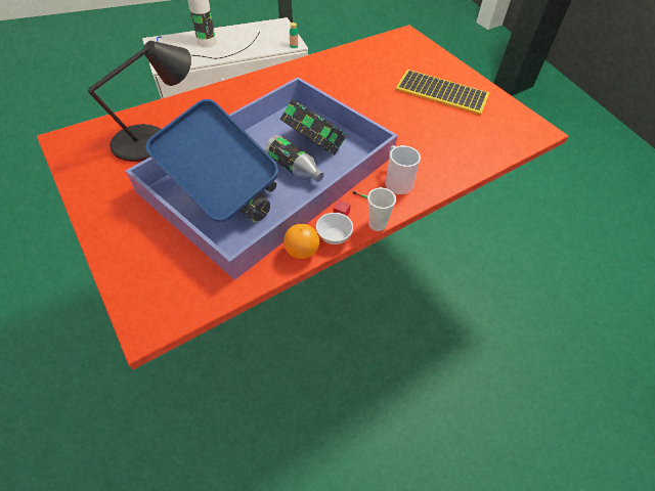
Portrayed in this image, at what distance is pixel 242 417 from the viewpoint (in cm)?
169.3

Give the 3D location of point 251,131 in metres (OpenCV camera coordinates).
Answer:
(-0.229, -0.345, 1.316)

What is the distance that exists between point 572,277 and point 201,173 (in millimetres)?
1889

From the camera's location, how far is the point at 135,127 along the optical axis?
50.85 inches

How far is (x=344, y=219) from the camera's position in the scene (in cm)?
108.1

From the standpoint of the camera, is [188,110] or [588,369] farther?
[588,369]

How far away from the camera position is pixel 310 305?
1.993 m

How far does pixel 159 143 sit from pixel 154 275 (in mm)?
321

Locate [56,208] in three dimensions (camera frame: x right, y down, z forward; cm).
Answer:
(-140.3, -19.4, 231.9)

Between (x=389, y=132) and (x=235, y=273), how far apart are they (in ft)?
1.933

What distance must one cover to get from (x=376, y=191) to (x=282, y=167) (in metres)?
0.311

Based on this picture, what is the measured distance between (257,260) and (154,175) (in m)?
0.391

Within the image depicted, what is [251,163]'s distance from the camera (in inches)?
42.44

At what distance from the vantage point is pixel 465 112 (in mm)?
1408

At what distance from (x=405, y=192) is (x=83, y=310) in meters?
1.574

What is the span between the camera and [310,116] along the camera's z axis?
1.198m

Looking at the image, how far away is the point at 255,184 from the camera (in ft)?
3.502

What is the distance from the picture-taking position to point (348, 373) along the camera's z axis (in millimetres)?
1800

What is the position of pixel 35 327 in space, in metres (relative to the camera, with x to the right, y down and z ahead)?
(-1.245, 0.352, 1.913)

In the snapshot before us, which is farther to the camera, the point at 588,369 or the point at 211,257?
the point at 588,369
